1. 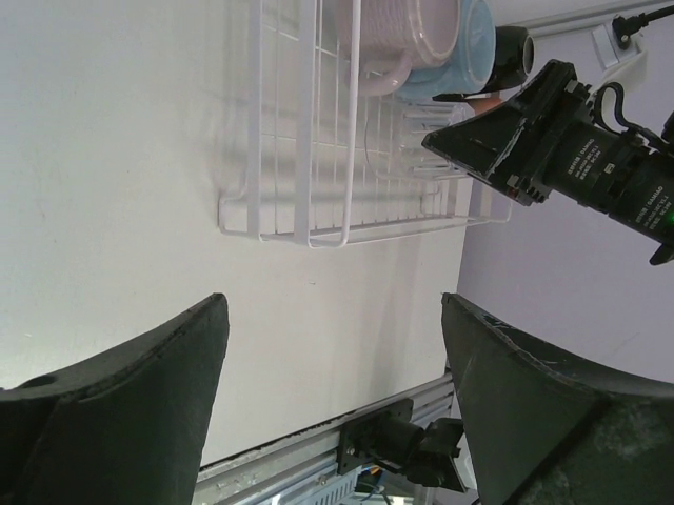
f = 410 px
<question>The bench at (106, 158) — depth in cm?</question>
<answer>Roughly 28.1 centimeters.</answer>
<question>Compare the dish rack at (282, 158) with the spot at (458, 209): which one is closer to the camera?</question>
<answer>The dish rack at (282, 158).</answer>
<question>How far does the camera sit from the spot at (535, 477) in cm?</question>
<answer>Roughly 7.9 centimeters.</answer>
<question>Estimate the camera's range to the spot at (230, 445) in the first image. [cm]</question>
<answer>Roughly 39.9 centimeters.</answer>
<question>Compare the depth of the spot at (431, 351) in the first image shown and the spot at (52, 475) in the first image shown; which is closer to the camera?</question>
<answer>The spot at (52, 475) in the first image shown.</answer>
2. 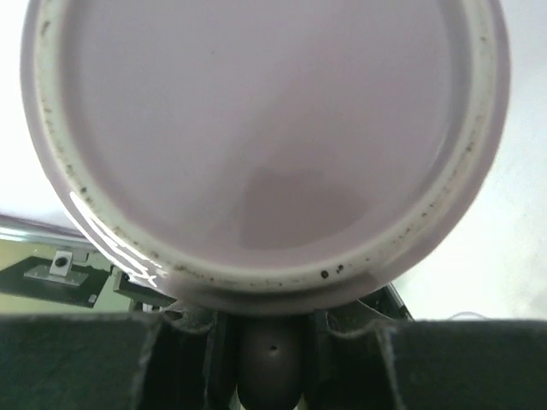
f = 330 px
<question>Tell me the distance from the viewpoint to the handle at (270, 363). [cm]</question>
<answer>Roughly 7.6 centimeters.</answer>
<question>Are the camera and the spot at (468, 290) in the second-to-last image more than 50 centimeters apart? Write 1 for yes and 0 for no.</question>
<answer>1</answer>
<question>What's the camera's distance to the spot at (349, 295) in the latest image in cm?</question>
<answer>Roughly 7.8 centimeters.</answer>
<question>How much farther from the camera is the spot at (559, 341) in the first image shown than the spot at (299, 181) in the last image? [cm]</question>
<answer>70.3 centimeters.</answer>
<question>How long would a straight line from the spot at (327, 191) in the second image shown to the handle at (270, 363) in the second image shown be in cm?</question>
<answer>Roughly 4.1 centimeters.</answer>
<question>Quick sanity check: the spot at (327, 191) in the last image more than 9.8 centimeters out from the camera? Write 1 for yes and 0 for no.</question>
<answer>0</answer>
